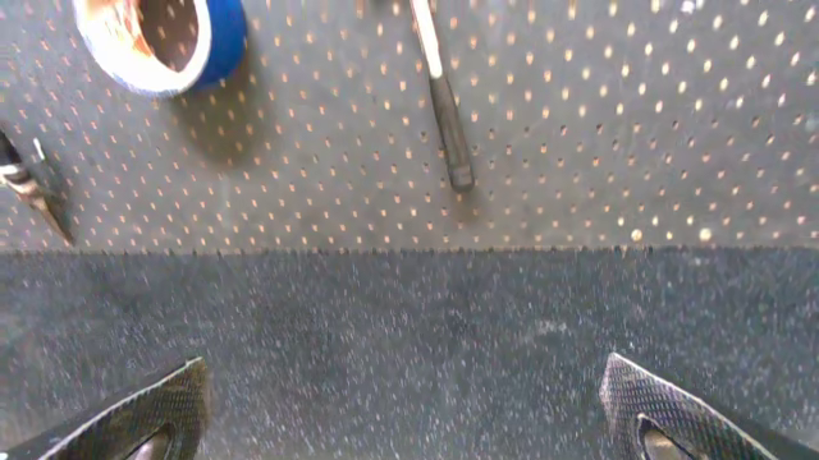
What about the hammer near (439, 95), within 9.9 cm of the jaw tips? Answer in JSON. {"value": false}
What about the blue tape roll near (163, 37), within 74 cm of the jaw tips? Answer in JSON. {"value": true}
